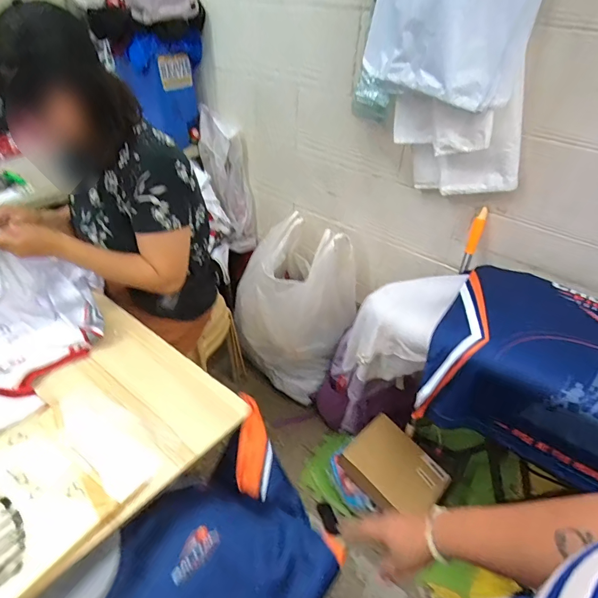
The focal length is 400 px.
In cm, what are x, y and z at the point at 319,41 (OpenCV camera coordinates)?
(6.1, -76.5, 117.5)

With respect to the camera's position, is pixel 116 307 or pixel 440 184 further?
pixel 440 184

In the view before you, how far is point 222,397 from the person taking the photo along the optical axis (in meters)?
0.759

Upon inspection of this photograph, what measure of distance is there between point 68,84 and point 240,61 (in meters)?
0.792

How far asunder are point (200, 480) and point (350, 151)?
3.386 ft

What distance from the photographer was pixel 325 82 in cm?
121.8

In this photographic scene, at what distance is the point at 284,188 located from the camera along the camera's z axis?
151.3cm

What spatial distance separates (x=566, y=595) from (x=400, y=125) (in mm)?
1113

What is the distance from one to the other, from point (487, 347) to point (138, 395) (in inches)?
26.22

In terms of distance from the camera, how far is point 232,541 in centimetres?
62.7

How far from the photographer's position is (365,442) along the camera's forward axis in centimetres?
116.1

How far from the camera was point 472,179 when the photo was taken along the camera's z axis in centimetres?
103.0

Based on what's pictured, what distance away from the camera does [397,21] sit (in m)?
0.911

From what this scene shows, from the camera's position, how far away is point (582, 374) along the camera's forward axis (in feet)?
2.237

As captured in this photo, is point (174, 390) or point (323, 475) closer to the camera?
point (174, 390)

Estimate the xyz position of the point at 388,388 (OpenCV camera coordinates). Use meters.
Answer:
(0.286, 0.286, 1.261)

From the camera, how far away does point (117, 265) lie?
0.877 m

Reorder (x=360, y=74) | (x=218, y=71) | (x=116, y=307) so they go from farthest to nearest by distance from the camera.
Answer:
(x=218, y=71) → (x=360, y=74) → (x=116, y=307)

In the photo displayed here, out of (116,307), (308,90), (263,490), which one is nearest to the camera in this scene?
(263,490)

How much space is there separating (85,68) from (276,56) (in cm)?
72.5

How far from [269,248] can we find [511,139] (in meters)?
0.868

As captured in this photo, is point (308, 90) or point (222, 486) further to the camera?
point (308, 90)

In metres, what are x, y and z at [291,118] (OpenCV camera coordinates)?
(-0.024, -0.605, 1.329)
